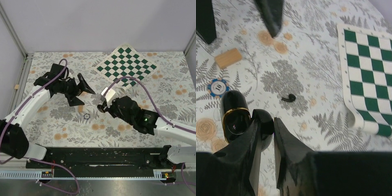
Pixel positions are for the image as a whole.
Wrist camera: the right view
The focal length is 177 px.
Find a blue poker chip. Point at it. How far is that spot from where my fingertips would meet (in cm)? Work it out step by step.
Where the fingertips would meet: at (267, 121), depth ~ 14.9 cm
Blue poker chip: at (218, 87), depth ~ 34.1 cm
Ahead = object depth - fingertip depth = 34.1 - 14.9 = 19.2 cm
Right of the fingertips ~ -9.5 cm
Down from the fingertips ~ -4.3 cm
Straight-line distance = sqrt(ahead**2 + right**2 + down**2) = sqrt(19.2**2 + (-9.5)**2 + (-4.3)**2) = 21.8 cm
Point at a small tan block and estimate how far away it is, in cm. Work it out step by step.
Pixel: (228, 58)
Edge pixels: (217, 64), (239, 52)
Apparent span = sqrt((239 - 217)**2 + (64 - 52)**2) = 25 px
Actual span ~ 5.3 cm
Depth = focal length * actual span / apparent span = 177 * 5.3 / 25 = 37.5 cm
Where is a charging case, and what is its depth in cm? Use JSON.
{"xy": [234, 114], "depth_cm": 13.5}
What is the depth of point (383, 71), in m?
0.458
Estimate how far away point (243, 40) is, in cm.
38.7
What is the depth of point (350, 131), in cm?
38.6
